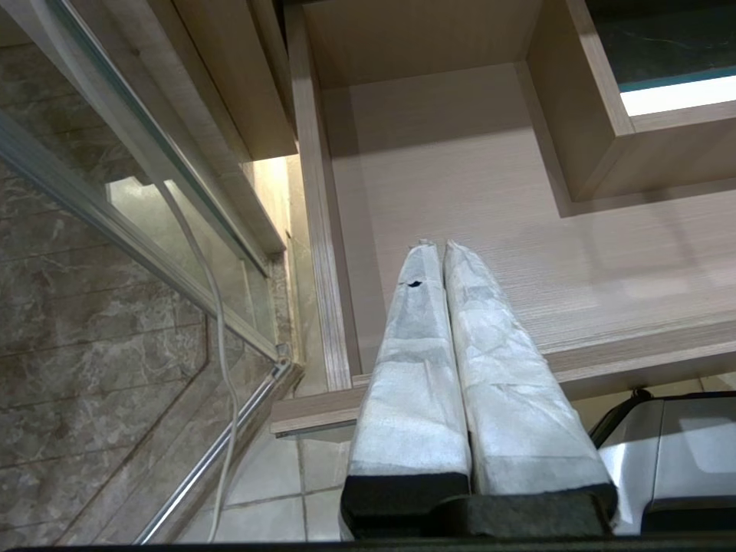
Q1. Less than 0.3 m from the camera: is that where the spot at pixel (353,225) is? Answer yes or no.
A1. no

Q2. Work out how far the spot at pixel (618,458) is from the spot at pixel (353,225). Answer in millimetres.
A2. about 350 mm

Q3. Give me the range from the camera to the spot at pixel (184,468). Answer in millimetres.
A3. about 672 mm

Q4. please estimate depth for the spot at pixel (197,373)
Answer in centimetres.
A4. about 72.8 cm

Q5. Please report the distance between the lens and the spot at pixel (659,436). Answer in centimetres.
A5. about 43.4 cm

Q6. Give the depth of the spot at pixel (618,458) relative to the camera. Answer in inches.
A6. about 17.2 in

